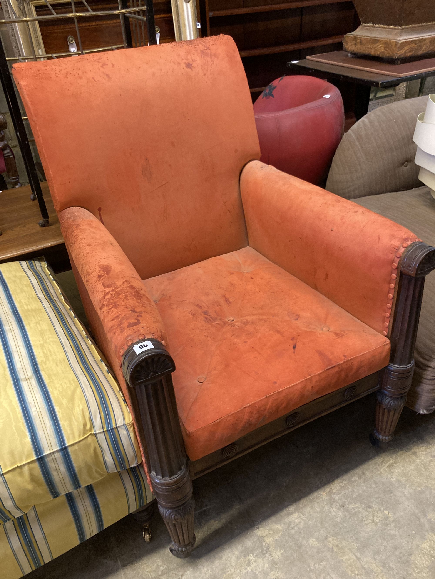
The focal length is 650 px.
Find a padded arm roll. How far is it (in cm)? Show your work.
Location: (325, 241)
Edge pixels: (242, 178), (393, 293)
Apparent span = sqrt((393 - 242)**2 + (293 - 178)**2) = 190 px
Physical span ~ 49.6 cm
Depth = focal length * physical span / apparent span = 650 * 49.6 / 190 = 169.7 cm
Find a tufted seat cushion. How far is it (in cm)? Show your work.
Location: (246, 343)
Edge pixels: (170, 343), (389, 350)
Apparent span = sqrt((389 - 170)**2 + (350 - 343)**2) = 219 px
Physical span ~ 54.1 cm
Depth = focal length * physical span / apparent span = 650 * 54.1 / 219 = 160.6 cm
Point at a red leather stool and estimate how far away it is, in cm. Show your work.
Location: (300, 126)
Edge pixels: (295, 76), (304, 180)
Apparent span = sqrt((304 - 295)**2 + (180 - 76)**2) = 104 px
Physical span ~ 37.6 cm
Depth = focal length * physical span / apparent span = 650 * 37.6 / 104 = 235.0 cm
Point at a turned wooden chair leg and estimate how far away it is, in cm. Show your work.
Location: (162, 442)
Edge pixels: (148, 341), (187, 556)
Apparent span = sqrt((187 - 148)**2 + (556 - 341)**2) = 219 px
Physical span ~ 47.1 cm
Depth = focal length * physical span / apparent span = 650 * 47.1 / 219 = 139.8 cm
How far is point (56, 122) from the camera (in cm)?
168.5
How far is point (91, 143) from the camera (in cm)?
173.2
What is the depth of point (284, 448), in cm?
187.9
